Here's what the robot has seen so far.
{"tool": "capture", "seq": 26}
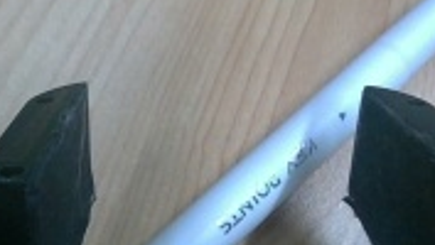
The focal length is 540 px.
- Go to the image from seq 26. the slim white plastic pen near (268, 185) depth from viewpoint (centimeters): 11.9
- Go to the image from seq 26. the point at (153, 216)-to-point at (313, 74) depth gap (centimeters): 2.0
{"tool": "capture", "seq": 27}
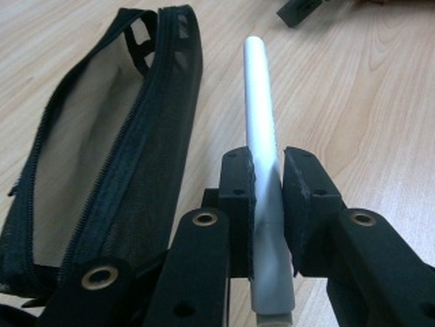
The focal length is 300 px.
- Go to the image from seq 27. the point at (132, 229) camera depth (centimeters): 13.3
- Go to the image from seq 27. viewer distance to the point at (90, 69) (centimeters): 19.5
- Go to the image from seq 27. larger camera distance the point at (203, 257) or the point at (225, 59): point at (225, 59)
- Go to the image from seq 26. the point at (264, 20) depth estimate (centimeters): 14.4
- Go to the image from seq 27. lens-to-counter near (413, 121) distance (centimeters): 22.4
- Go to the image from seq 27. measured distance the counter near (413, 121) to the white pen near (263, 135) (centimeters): 17.3
